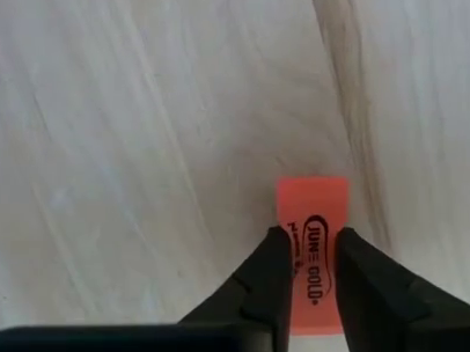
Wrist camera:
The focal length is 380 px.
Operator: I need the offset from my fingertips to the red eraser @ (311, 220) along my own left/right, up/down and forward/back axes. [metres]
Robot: right 0.000 m, up 0.009 m, back 0.005 m
